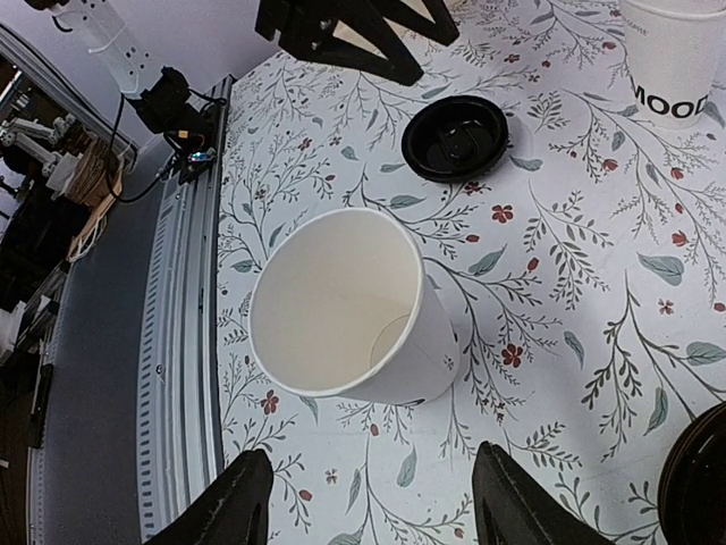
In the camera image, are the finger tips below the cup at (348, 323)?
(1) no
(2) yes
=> (2) yes
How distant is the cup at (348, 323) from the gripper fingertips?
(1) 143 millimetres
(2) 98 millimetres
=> (1) 143 millimetres
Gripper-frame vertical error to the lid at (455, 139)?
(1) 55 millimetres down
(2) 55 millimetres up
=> (2) 55 millimetres up
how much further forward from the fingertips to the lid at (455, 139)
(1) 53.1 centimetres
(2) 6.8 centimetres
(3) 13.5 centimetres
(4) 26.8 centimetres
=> (4) 26.8 centimetres
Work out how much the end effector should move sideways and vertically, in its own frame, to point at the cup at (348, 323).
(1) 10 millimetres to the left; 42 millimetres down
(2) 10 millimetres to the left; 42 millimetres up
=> (1) 10 millimetres to the left; 42 millimetres down
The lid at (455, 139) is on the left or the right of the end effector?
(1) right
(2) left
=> (1) right
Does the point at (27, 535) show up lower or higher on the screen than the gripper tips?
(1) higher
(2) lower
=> (2) lower
